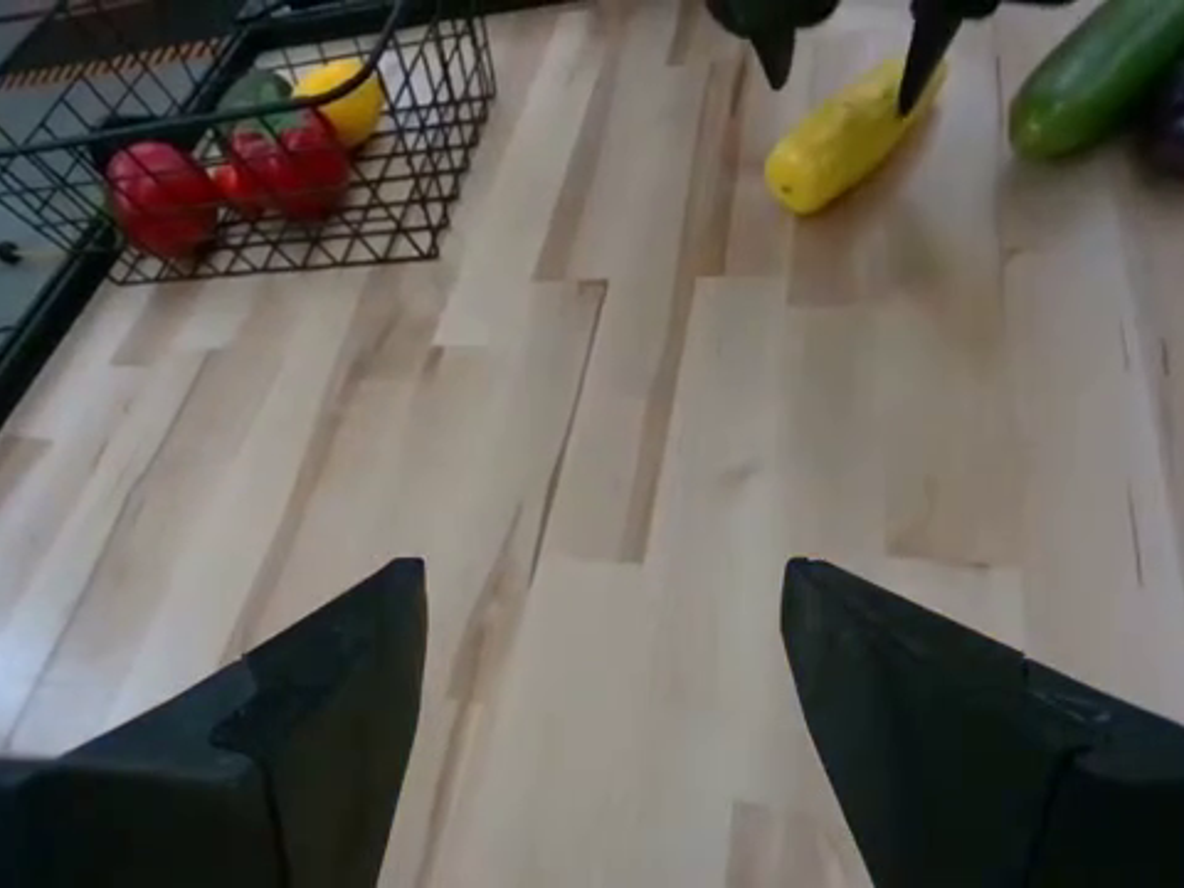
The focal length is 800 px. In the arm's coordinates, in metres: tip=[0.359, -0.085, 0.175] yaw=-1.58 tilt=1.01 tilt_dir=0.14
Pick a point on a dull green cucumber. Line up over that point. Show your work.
Dull green cucumber: pixel (1084, 94)
Spot straight below the gripper: (705, 850)
Error right in the picture ~ 0.203 m
Error up in the picture ~ 0.281 m
Picture right, in the arm's axes = (cos(yaw), sin(yaw)) = (cos(-1.58), sin(-1.58)) = (-0.009, -1.000)
Picture up, in the arm's axes = (-sin(yaw), cos(yaw)) = (1.000, -0.009)
Move = error right * picture right + error up * picture up = 0.203 * (-0.009, -1.000) + 0.281 * (1.000, -0.009) = (0.279, -0.206) m
New position = tip + move = (0.359, -0.085) + (0.279, -0.206) = (0.638, -0.291) m
Length of the move = sqrt(0.279**2 + (-0.206)**2) = 0.347 m
Lined up before the move (within 0.02 m)? 0.347 >= 0.02, so no
